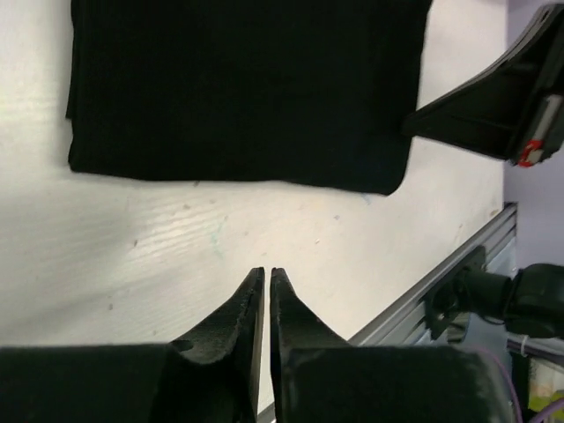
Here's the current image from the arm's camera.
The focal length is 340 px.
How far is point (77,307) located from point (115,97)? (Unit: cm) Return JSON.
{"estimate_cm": 10.6}
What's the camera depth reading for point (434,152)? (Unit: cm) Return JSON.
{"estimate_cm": 42.4}
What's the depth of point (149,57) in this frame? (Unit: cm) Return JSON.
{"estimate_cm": 17.7}
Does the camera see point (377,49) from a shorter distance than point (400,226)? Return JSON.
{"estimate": true}
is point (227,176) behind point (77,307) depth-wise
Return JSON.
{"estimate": true}
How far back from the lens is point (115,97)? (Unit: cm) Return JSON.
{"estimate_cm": 16.8}
